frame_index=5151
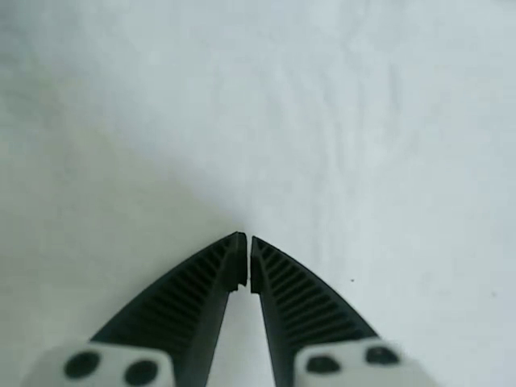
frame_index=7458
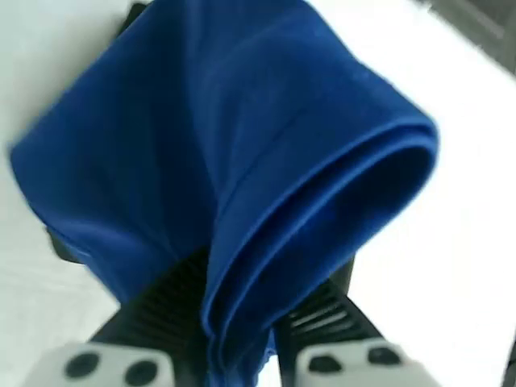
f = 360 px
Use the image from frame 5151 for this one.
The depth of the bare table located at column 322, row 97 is 0.12 m.
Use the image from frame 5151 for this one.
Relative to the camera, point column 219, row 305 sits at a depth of 0.11 m.
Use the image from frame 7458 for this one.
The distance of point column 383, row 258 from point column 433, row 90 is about 0.15 m.
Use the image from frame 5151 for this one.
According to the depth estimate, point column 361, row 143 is 0.13 m from the camera.
